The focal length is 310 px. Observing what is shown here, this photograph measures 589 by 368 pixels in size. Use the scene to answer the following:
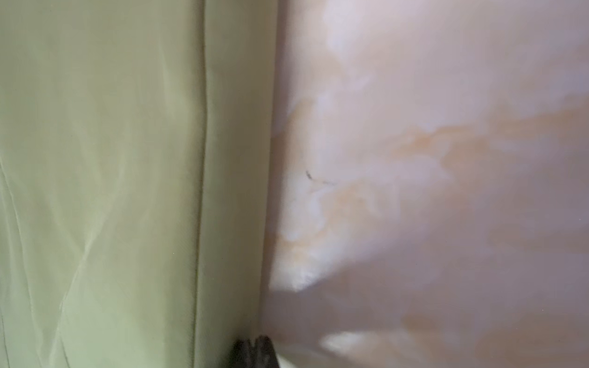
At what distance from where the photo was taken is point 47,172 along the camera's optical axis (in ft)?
0.437

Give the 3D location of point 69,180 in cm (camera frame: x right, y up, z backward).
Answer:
(-9.6, 0.2, -12.3)

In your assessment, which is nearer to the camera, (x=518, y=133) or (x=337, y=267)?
(x=518, y=133)

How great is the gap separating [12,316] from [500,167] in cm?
33.7

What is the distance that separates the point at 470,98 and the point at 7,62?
0.189m

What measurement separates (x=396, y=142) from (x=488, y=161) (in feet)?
0.057

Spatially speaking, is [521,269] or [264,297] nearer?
[521,269]

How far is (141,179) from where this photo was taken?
93mm

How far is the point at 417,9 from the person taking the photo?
68 mm

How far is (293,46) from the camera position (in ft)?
0.262

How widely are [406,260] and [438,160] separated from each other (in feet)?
0.075

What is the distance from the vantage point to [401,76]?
7.1 cm

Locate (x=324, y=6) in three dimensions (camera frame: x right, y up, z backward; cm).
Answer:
(0.6, 3.9, -7.5)

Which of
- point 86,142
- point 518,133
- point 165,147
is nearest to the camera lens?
point 518,133

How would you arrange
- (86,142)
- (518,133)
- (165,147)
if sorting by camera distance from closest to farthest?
(518,133) < (165,147) < (86,142)

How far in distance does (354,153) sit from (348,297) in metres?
0.036

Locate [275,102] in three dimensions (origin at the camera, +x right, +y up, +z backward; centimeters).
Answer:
(-0.6, 2.1, -8.6)

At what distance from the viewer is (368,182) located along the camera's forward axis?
0.079 meters

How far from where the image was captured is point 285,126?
0.284ft

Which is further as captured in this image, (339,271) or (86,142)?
(86,142)

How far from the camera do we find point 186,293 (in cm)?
9.9

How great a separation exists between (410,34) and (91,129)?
105 millimetres

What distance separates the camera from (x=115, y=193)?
102 millimetres
